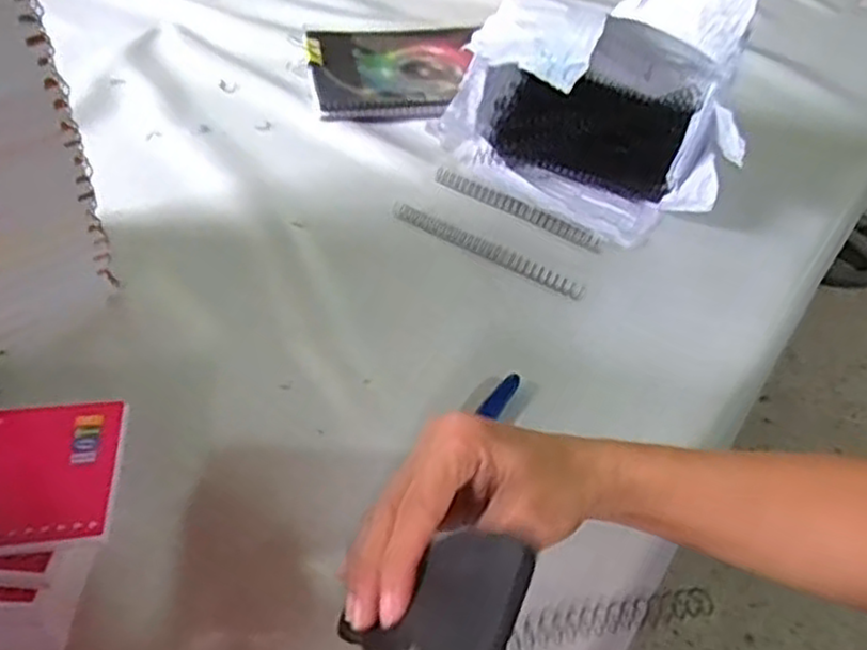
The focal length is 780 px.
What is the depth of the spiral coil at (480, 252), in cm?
58.4
